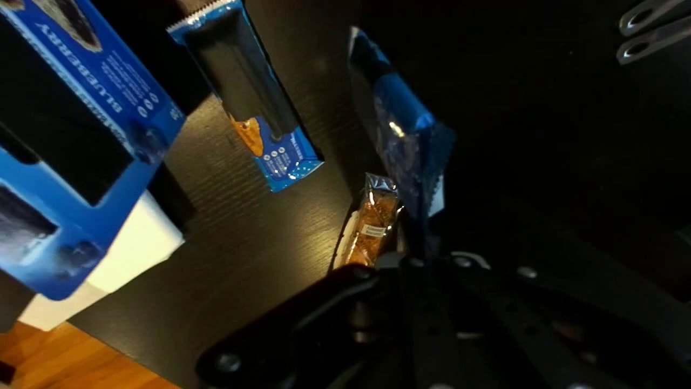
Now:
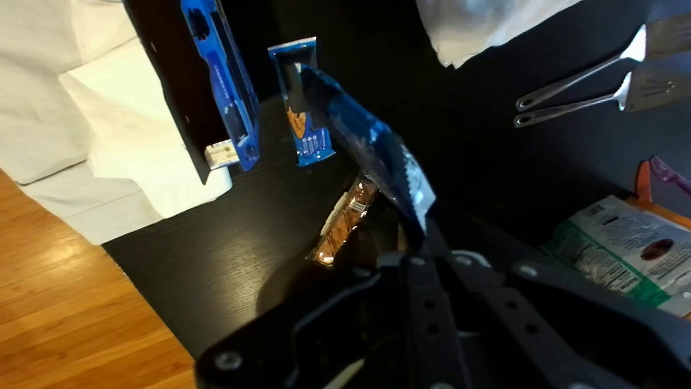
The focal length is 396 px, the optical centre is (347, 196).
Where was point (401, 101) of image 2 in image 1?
[410, 65]
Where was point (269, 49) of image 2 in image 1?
[169, 31]
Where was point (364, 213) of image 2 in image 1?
[383, 236]
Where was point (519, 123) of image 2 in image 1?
[628, 56]
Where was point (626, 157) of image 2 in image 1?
out of view
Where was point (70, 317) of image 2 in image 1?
hidden
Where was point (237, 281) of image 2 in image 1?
hidden
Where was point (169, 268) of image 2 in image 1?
[150, 335]
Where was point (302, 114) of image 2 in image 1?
[252, 121]
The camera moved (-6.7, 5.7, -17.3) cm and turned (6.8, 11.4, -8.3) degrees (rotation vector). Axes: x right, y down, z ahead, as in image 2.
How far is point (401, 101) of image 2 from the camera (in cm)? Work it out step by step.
Same point in image 1: (410, 65)
Lens distortion: small
Without the rotation = (410, 65) rotated by (-6.8, -11.4, 8.3) degrees = (344, 121)
Parallax in x = 344 - 401 = -57 px
Pixels from centre = 344 - 347 = -3 px
Depth = (focal length · move right - pixels from centre · move ahead) / parallax = (396 · (-6.7) - (-3) · (-17.3)) / (-57) = (-2653.2 - 51.9) / (-57) = -2705.1 / (-57) = 47.5 cm
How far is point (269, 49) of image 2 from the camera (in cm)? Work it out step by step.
Same point in image 1: (169, 31)
Lens distortion: small
Without the rotation = (169, 31) rotated by (-6.8, -11.4, 8.3) degrees = (101, 38)
Parallax in x = 101 - 269 = -168 px
Pixels from centre = 101 - 347 = -246 px
Depth = (focal length · move right - pixels from centre · move ahead) / parallax = (396 · (-6.7) - (-246) · (-17.3)) / (-168) = (-2653.2 - 4255.8) / (-168) = -6909 / (-168) = 41.1 cm
